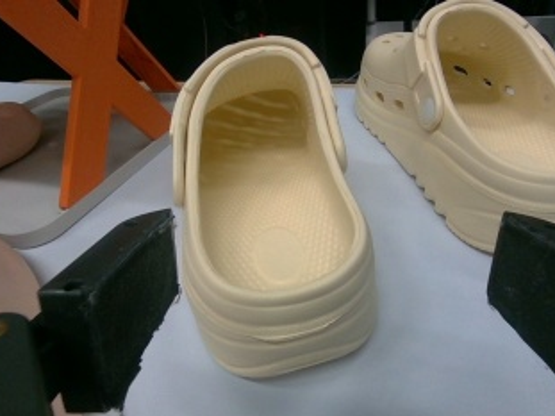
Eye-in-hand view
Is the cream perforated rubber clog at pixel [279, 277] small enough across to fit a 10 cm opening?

yes

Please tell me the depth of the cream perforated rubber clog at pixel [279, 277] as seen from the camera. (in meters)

0.17 m

